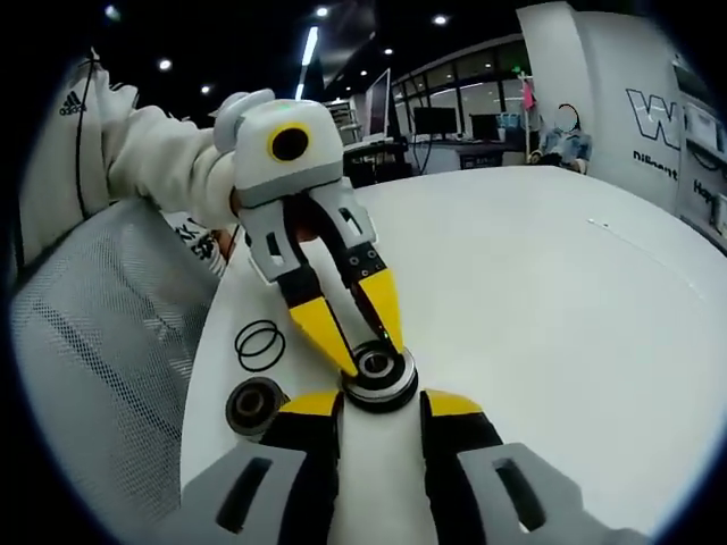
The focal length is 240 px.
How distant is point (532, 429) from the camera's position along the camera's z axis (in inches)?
3.43

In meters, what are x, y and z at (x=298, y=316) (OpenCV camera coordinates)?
(-0.040, 0.020, 0.120)

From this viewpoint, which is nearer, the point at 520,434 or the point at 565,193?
the point at 520,434

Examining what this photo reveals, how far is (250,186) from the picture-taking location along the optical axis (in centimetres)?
12.9

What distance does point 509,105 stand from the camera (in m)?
2.387

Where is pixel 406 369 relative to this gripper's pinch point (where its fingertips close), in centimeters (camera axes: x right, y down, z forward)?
(1.3, -1.3, -0.6)

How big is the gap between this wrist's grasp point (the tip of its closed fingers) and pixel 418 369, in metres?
0.027

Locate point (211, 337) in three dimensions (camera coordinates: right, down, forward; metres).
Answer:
(-0.157, 0.058, 0.189)

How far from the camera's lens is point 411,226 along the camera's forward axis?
0.323 m

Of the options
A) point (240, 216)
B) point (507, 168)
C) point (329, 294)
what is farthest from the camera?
point (507, 168)

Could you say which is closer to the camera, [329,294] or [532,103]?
[329,294]

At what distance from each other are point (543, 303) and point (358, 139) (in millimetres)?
4672

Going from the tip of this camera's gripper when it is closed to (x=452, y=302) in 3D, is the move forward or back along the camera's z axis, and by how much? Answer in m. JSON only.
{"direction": "forward", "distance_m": 0.058}

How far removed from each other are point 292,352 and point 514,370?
6.01 inches

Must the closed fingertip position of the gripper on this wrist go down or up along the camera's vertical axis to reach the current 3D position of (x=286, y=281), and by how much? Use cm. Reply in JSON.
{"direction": "up", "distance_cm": 6.0}

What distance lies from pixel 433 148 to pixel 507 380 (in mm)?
2263

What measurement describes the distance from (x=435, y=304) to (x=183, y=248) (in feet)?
1.082

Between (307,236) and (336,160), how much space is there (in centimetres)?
6.9

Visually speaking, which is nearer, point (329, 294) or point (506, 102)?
point (329, 294)

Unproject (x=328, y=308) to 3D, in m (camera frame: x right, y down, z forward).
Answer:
(-0.024, 0.016, 0.124)

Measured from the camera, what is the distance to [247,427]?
0.097m

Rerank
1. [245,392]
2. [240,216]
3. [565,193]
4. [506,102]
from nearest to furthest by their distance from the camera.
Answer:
[245,392] < [240,216] < [565,193] < [506,102]

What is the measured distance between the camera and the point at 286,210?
0.516 feet

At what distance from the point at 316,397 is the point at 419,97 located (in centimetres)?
540.4

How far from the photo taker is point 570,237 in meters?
0.238

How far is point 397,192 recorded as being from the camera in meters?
0.496

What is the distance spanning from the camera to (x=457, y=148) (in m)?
1.729
